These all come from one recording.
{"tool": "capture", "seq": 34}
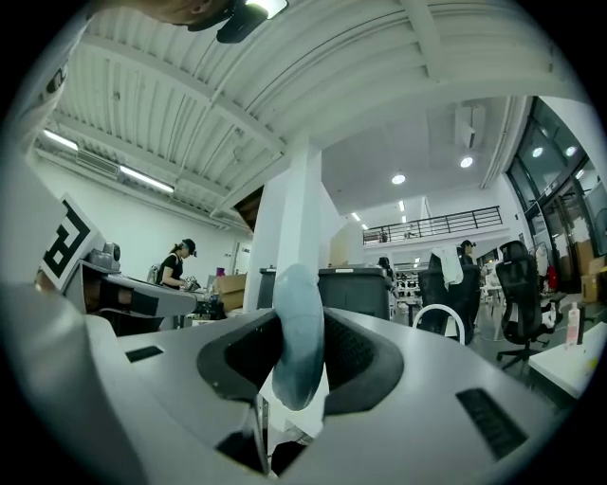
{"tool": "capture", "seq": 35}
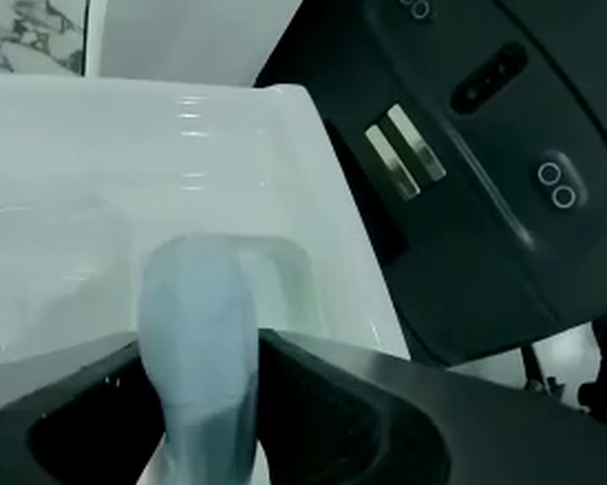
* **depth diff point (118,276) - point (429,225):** -0.3 m
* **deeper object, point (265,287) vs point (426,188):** Point (426,188)
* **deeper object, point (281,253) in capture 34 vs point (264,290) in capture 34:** Point (264,290) in capture 34
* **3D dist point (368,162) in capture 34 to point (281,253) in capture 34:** 5.0 m
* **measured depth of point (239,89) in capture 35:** 0.2 m
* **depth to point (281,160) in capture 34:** 1.7 m
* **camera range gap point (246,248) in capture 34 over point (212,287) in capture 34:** 2.4 m
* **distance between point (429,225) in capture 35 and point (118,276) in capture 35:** 0.4 m
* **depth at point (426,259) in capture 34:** 4.5 m
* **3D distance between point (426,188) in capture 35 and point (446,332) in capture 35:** 0.2 m
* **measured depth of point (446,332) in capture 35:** 0.5 m
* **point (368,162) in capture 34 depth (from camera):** 4.4 m
